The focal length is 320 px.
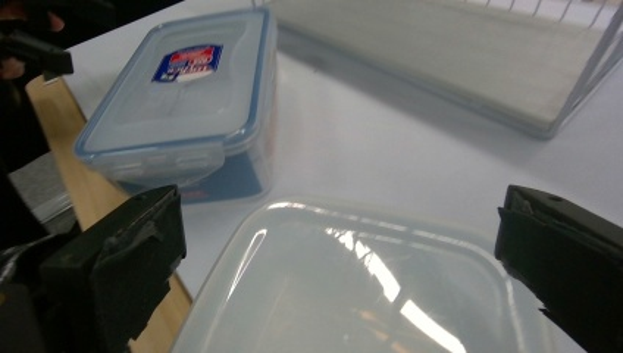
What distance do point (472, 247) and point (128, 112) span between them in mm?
241

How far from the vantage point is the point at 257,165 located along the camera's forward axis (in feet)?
0.72

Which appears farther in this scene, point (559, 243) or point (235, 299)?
point (235, 299)

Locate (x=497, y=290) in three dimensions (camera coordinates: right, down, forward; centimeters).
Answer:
(10.3, 6.3, 17.6)

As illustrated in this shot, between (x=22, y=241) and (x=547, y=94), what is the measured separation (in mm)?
651

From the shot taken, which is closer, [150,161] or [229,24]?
[150,161]

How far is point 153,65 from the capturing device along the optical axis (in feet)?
0.84

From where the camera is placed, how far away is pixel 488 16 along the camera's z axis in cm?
34.0

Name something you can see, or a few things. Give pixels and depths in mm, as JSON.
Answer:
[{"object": "tub", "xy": [353, 287], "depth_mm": 190}]

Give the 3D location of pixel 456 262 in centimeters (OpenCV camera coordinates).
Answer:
(8.6, 5.1, 18.9)

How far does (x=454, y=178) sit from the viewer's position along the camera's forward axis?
228 mm

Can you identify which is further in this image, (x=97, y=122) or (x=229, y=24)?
(x=229, y=24)

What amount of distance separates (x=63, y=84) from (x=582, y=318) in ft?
1.95

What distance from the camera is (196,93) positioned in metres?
0.22

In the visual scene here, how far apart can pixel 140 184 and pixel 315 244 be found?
12.5cm

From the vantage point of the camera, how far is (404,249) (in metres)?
0.20

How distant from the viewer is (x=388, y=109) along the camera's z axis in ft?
0.94

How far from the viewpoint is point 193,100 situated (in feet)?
0.71
